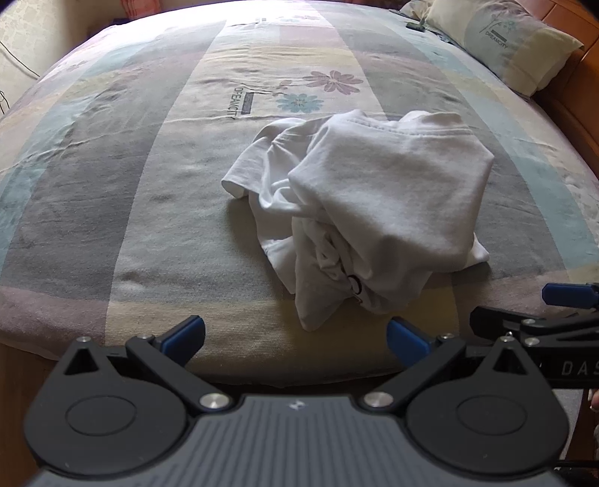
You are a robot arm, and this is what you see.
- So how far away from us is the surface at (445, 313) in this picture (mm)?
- 239 mm
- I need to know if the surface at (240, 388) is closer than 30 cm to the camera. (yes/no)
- yes
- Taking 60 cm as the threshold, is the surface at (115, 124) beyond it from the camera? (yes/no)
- no
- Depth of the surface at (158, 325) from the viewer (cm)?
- 22.4 cm
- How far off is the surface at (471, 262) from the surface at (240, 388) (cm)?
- 25.3 cm
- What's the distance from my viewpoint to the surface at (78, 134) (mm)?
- 362 mm
